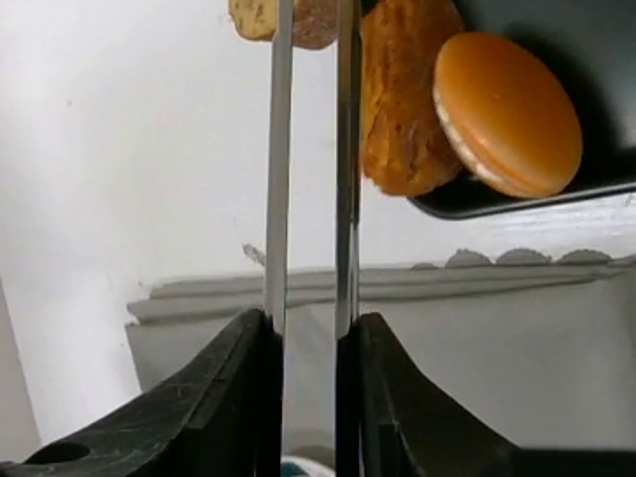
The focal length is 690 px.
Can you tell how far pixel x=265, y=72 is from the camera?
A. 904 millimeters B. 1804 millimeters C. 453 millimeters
C
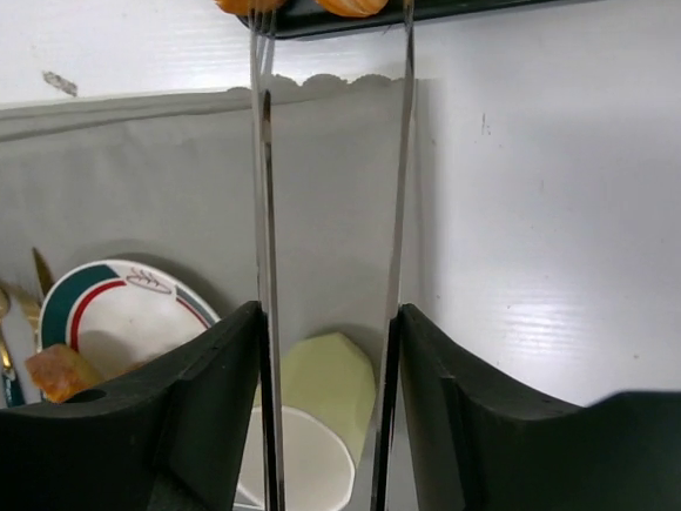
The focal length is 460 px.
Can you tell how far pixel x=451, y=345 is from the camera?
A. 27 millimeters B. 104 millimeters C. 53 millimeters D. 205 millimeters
B
